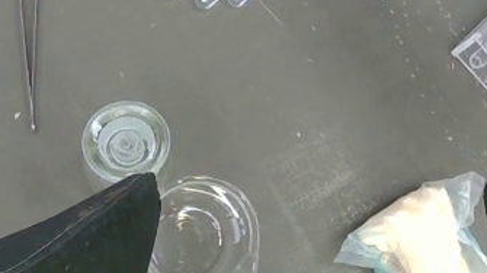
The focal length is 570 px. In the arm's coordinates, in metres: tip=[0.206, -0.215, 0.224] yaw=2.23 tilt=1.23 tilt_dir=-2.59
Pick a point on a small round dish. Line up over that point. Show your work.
Small round dish: pixel (207, 249)
Going straight down, the gripper lands at: (221, 257)
Offset right in the picture ≈ -0.008 m
Offset up in the picture ≈ 0.005 m
Picture right, in the arm's axes = (cos(yaw), sin(yaw)) = (cos(2.23), sin(2.23)) = (-0.612, 0.790)
Picture up, in the arm's axes = (-sin(yaw), cos(yaw)) = (-0.790, -0.612)
Move = offset right · picture right + offset up · picture up = -0.008 · (-0.612, 0.790) + 0.005 · (-0.790, -0.612) = (0.001, -0.009) m
New position = tip + move = (0.206, -0.215) + (0.001, -0.009) = (0.207, -0.224) m
Length of the move = √(0.001² + (-0.009)²) = 0.009 m
Already lined up (within 0.02 m)? 0.009 < 0.02, so yes
